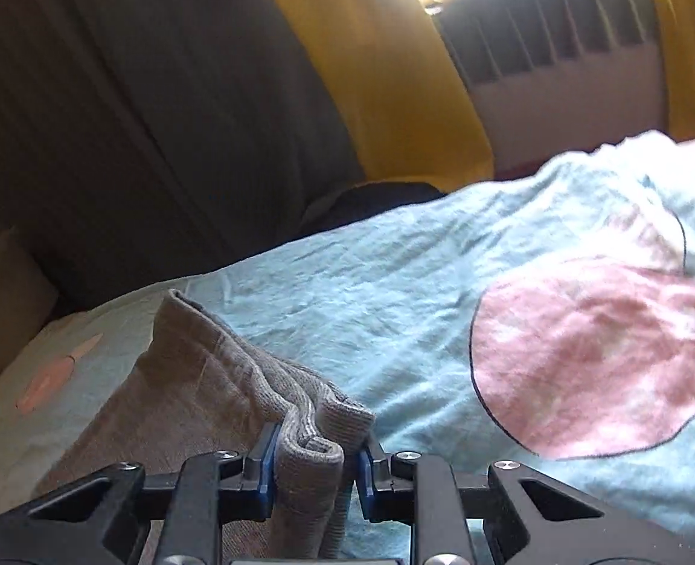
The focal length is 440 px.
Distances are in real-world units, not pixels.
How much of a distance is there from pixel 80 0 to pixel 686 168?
3.851 feet

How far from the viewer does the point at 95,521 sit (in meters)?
0.06

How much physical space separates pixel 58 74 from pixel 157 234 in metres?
0.56

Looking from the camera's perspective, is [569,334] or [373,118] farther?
[373,118]

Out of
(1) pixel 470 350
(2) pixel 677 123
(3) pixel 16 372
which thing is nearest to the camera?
(1) pixel 470 350

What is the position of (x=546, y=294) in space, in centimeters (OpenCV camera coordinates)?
(8.6, 0.4, 18.3)

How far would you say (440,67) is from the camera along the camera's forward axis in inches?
33.77

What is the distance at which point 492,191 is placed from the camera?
0.30 meters

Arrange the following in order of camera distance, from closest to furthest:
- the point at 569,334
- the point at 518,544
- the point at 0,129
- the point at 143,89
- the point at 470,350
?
the point at 518,544 < the point at 569,334 < the point at 470,350 < the point at 143,89 < the point at 0,129

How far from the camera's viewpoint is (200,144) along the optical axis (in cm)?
102.2

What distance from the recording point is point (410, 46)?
840 millimetres

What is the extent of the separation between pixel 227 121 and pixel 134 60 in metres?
0.28

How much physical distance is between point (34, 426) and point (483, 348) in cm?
42.6

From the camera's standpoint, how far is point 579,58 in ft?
2.54

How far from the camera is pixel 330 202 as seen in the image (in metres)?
1.05

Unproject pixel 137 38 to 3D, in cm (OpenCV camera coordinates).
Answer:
(-46.4, -57.5, 85.6)

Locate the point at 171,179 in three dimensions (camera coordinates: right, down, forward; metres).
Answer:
(-0.443, -0.270, 1.081)

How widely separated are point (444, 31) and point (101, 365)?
871 mm

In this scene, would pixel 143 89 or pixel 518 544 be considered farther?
pixel 143 89

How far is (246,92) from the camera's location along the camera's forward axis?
3.048 feet

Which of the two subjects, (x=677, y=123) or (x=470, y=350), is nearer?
(x=470, y=350)

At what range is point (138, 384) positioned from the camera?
0.857 ft

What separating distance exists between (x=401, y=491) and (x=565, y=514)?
35 mm
